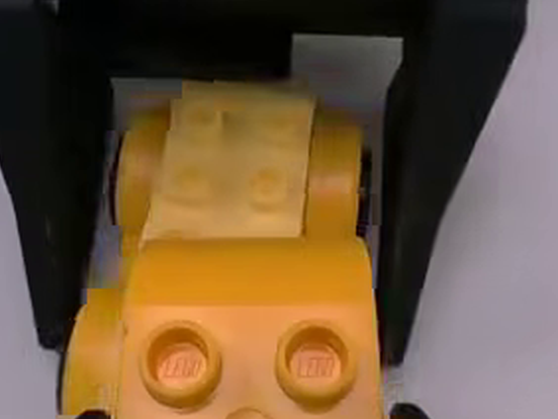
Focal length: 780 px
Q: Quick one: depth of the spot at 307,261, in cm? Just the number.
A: 10.2
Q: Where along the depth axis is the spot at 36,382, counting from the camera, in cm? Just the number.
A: 18.1
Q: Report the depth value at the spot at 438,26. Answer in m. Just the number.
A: 0.149
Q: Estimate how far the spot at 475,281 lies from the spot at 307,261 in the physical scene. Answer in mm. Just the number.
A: 102
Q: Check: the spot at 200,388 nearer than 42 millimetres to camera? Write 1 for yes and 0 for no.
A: 0
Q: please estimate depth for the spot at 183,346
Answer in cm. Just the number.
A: 9.5
